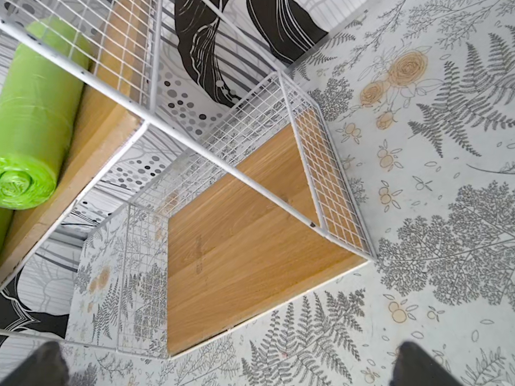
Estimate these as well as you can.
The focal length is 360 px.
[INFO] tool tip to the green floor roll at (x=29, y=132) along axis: 134 mm.
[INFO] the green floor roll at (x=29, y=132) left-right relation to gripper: Left.
